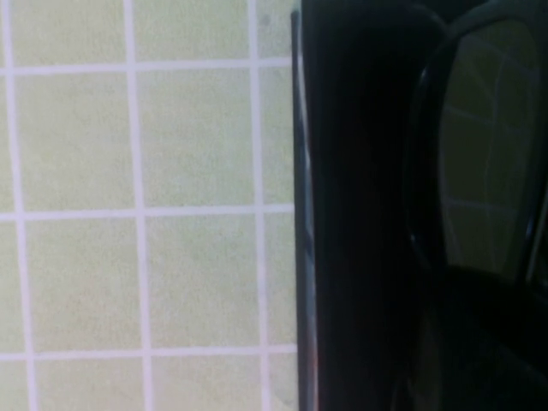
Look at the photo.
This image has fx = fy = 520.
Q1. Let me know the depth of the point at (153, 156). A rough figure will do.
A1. The scene depth at the point at (153, 156) is 6 inches.

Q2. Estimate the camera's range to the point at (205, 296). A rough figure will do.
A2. The range from the camera to the point at (205, 296) is 7 inches.

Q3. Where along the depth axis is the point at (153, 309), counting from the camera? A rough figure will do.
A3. The distance between the lens and the point at (153, 309) is 7 inches.

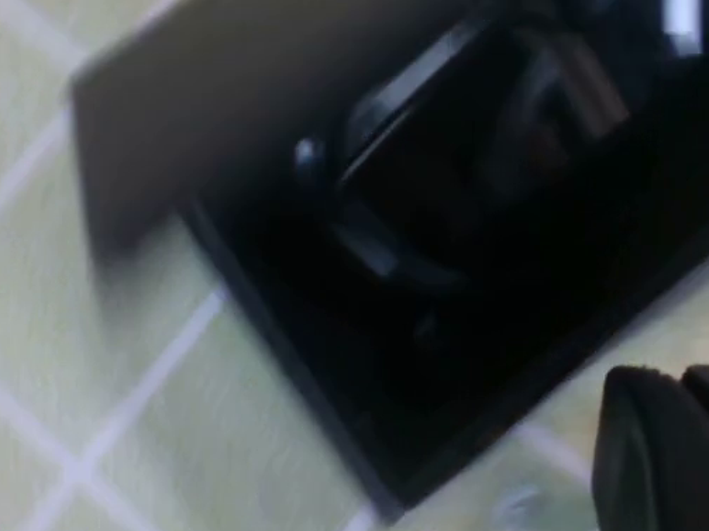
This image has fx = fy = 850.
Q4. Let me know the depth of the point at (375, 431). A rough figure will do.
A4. The scene depth at the point at (375, 431) is 5 inches.

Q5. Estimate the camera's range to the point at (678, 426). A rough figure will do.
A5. The range from the camera to the point at (678, 426) is 4 inches.

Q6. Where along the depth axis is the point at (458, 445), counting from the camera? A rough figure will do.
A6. The distance between the lens and the point at (458, 445) is 5 inches.

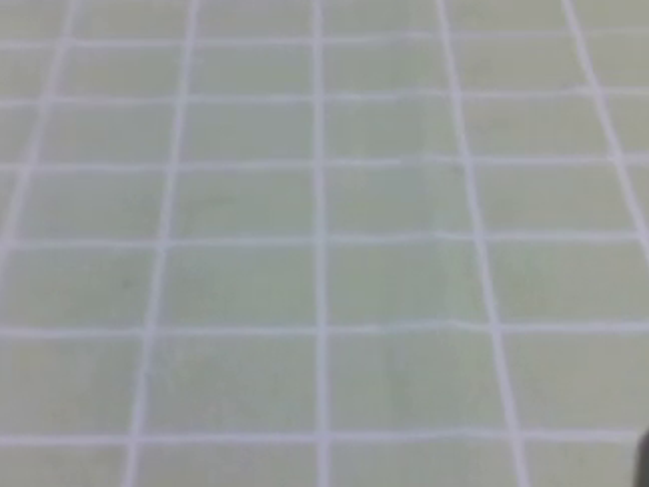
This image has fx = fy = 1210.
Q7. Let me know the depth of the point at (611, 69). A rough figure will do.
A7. The scene depth at the point at (611, 69) is 17 inches.

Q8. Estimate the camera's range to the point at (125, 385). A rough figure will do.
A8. The range from the camera to the point at (125, 385) is 12 inches.

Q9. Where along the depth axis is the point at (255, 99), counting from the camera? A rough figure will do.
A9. The distance between the lens and the point at (255, 99) is 17 inches.

